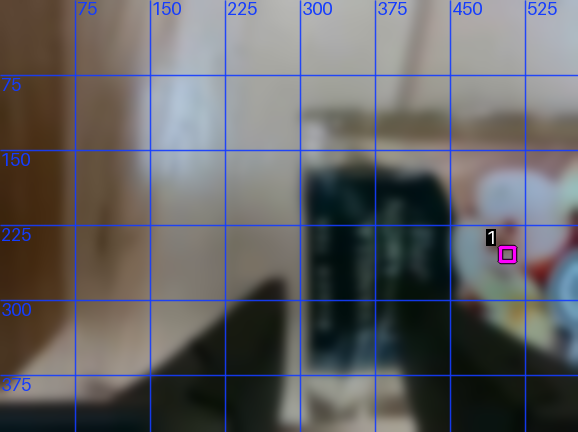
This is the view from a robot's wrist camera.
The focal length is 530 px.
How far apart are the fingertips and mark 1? 1.3 inches
